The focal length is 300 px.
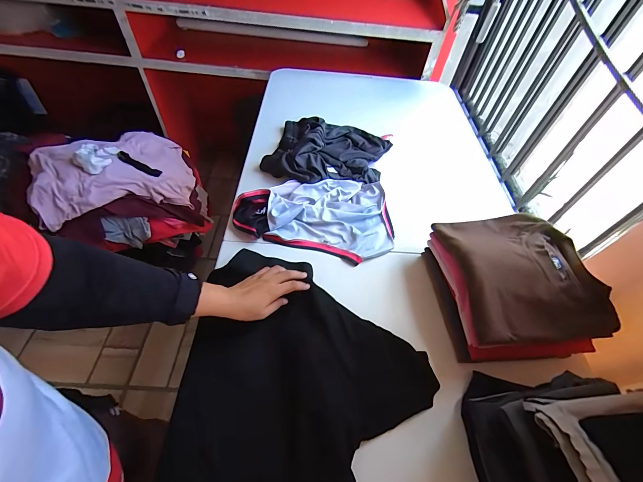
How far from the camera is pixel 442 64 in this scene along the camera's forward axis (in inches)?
64.61

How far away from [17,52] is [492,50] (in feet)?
6.080

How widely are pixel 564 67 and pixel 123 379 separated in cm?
177.3

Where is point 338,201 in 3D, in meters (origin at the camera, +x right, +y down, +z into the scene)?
(0.043, -0.103, 0.780)

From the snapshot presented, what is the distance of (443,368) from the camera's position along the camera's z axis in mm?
569

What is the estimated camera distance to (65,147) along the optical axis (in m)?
1.010

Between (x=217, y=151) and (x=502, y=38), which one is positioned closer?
(x=502, y=38)

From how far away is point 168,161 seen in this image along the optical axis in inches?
44.82

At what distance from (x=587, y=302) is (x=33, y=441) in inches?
29.26

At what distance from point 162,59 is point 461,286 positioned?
1418 millimetres

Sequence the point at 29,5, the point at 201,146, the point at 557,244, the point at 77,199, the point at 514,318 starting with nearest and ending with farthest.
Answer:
the point at 514,318 → the point at 557,244 → the point at 77,199 → the point at 29,5 → the point at 201,146

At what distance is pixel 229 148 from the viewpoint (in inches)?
74.00

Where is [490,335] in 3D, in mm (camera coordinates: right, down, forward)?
(279, 157, 494)

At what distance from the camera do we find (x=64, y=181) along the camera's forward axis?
0.920 meters

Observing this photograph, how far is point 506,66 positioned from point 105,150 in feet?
4.611

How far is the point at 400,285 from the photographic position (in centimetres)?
66.7

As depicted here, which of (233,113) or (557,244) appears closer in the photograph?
(557,244)

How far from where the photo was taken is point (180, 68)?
1.260 meters

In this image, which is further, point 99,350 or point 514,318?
point 99,350

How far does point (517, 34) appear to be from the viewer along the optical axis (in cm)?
97.9

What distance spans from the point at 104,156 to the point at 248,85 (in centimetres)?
68.3

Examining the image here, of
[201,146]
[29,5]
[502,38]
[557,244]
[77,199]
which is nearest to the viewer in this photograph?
[557,244]

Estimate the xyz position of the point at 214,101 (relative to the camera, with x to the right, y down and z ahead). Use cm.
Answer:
(-53.3, -69.6, 149.0)
